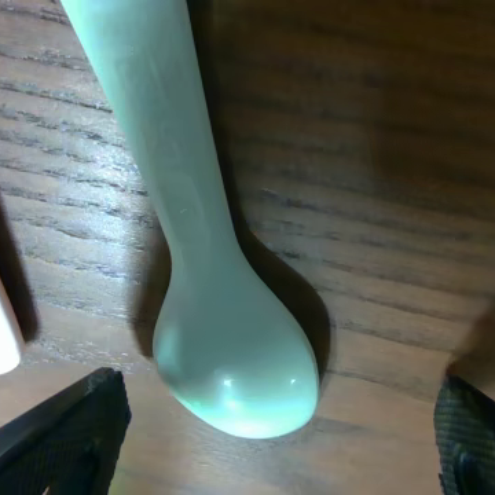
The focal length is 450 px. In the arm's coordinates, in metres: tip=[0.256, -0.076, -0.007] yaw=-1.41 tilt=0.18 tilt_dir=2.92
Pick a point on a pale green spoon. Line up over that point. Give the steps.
Pale green spoon: at (234, 358)
Going straight down, the gripper lands at: (274, 409)
Error right in the picture: about -0.008 m
Error up in the picture: about 0.014 m
Picture right, in the arm's axes = (cos(yaw), sin(yaw)) = (cos(-1.41), sin(-1.41)) = (0.160, -0.987)
Picture up, in the arm's axes = (-sin(yaw), cos(yaw)) = (0.987, 0.160)
Move = error right * picture right + error up * picture up = -0.008 * (0.160, -0.987) + 0.014 * (0.987, 0.160) = (0.013, 0.010) m
New position = tip + move = (0.256, -0.076) + (0.013, 0.010) = (0.269, -0.066) m
Distance to move = sqrt(0.013^2 + 0.010^2) = 0.016 m
Already lined up (within 0.02 m)? 0.016 < 0.02, so yes
